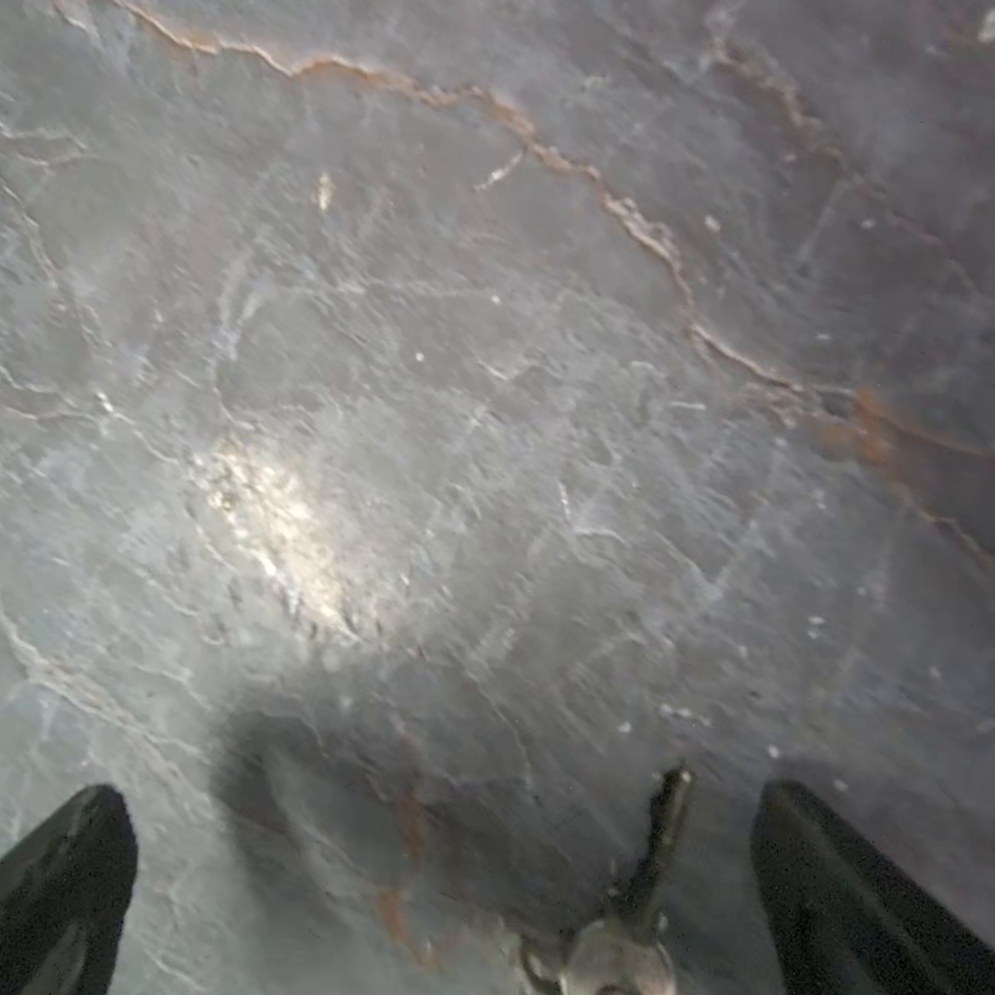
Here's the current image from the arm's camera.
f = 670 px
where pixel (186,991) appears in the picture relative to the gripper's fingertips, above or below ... below
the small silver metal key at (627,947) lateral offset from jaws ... right by 0.029m
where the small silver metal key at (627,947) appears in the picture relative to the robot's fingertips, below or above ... below
